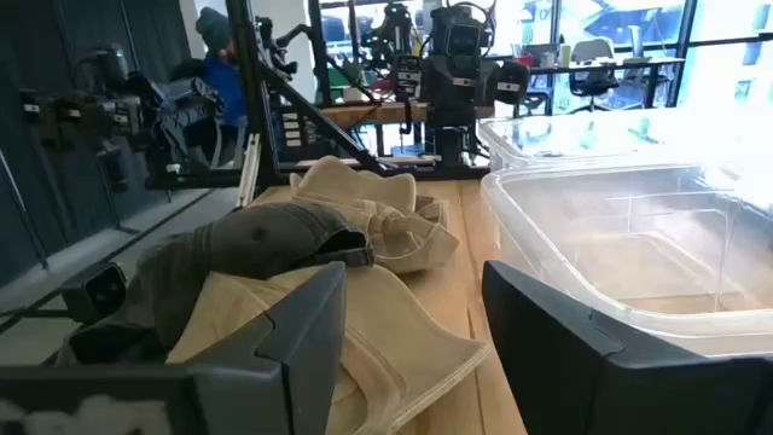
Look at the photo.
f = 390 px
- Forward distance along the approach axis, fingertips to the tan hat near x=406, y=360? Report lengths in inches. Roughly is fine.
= 6
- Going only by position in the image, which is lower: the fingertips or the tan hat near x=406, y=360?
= the tan hat near x=406, y=360
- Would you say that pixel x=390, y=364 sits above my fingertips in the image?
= no
